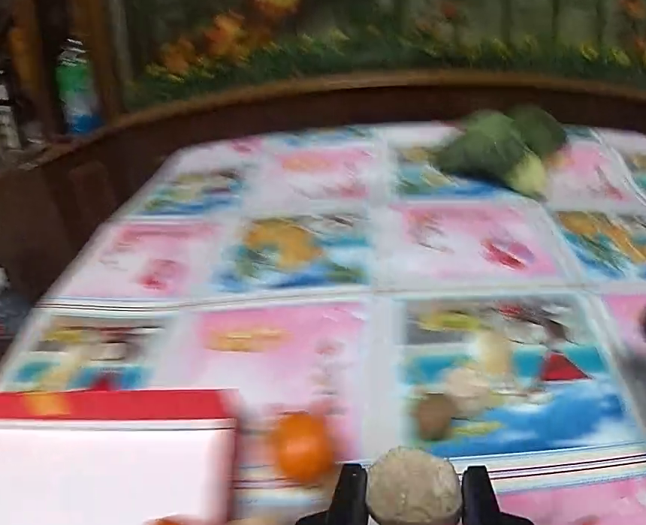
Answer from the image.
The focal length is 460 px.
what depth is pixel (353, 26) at Approximately 48.2 inches.
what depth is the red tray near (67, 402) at Approximately 9.1 inches.
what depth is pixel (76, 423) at Approximately 9.3 inches.
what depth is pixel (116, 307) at Approximately 13.9 inches.
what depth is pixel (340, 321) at Approximately 11.8 inches.
